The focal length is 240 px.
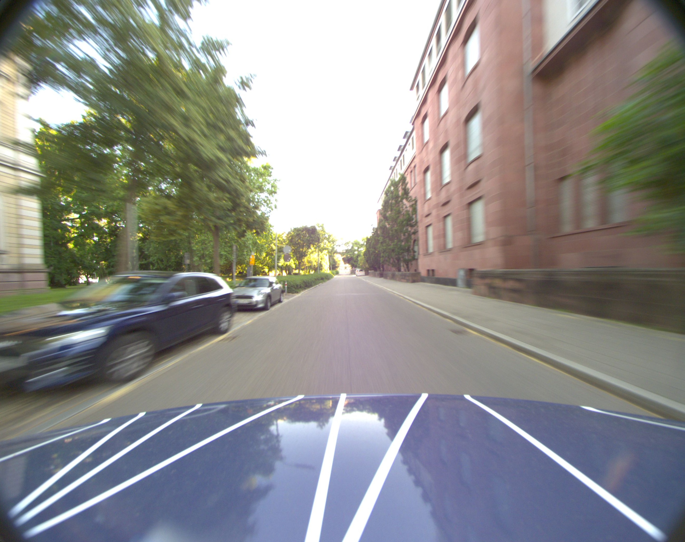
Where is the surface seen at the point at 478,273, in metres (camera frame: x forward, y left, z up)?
(10.67, -5.96, 0.02)

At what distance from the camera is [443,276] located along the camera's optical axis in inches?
654

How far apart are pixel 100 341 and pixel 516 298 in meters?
10.3

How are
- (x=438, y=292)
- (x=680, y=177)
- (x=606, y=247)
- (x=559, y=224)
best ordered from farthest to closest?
(x=438, y=292)
(x=559, y=224)
(x=606, y=247)
(x=680, y=177)

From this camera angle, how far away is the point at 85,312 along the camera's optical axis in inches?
154

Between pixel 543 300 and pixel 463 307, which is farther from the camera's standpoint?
pixel 463 307

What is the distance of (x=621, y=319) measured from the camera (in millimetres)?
5053

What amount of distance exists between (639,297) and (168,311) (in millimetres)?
9134

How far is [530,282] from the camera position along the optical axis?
758 centimetres

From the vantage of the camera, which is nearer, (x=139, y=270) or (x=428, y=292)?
(x=428, y=292)

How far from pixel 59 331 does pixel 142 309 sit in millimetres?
1094

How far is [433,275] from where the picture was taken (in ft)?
61.9

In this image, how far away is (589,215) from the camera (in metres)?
9.00

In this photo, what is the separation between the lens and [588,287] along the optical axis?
5.76 metres

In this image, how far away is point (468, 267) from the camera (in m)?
13.0

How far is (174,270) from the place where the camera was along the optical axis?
187 feet

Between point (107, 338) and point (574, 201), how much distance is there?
1391cm

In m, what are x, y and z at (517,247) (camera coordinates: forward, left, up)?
(10.16, -7.32, 1.10)

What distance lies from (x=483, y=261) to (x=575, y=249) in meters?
3.28

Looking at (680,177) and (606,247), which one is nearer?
(680,177)

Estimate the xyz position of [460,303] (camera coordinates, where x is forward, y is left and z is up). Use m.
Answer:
(9.82, -4.77, -1.20)

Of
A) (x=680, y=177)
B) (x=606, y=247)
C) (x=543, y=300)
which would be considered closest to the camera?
(x=680, y=177)

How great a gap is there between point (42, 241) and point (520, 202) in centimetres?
2727
